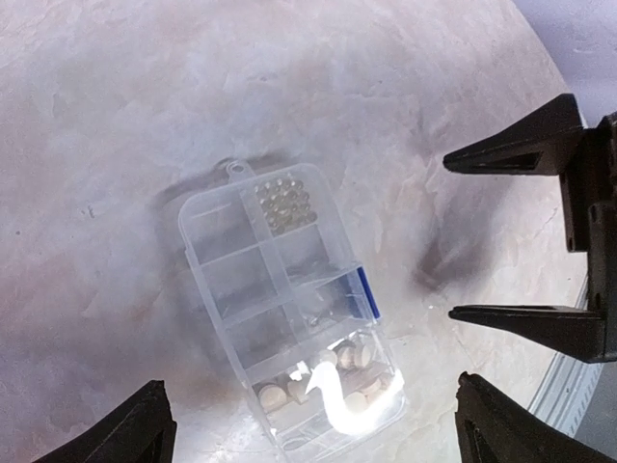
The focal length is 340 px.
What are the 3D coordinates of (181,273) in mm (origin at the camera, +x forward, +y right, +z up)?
(138, -54, -18)

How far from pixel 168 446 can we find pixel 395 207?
16.0cm

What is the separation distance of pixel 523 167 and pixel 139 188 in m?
0.187

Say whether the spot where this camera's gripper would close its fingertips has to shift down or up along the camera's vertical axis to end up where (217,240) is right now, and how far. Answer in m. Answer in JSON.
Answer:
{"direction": "up", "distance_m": 0.047}

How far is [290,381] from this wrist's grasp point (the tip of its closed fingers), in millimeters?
59

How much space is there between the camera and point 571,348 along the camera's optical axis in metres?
0.116

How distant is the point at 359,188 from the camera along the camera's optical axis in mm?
180

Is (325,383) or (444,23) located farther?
(444,23)

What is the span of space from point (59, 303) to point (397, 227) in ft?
0.570

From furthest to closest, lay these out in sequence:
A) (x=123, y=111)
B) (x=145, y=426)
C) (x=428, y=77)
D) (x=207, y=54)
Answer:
(x=428, y=77), (x=207, y=54), (x=123, y=111), (x=145, y=426)

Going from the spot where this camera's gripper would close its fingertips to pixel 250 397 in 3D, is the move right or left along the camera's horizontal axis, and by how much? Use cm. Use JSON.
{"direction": "left", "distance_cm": 2.8}

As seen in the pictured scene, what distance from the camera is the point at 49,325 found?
0.362 feet

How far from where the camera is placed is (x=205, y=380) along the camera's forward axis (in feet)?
0.440

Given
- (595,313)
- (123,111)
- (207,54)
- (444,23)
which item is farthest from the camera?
(444,23)

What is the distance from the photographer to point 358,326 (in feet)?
0.548

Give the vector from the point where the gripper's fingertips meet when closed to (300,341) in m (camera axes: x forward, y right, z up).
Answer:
(0.060, -0.006, -0.001)

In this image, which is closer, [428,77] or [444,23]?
[428,77]

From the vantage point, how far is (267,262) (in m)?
0.154

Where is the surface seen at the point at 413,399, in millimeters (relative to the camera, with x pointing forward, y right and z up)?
(174, 60, -97)

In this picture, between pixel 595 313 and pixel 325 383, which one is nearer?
pixel 595 313

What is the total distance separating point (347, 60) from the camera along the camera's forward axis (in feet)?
0.634

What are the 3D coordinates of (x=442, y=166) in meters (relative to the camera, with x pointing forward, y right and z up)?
(0.210, 0.087, 0.043)

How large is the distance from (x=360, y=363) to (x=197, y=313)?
0.085 metres

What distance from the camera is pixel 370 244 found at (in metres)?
0.178

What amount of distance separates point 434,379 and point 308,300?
9.7 cm

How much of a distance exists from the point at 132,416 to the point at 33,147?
0.127 metres

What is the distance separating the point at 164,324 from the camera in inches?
5.17
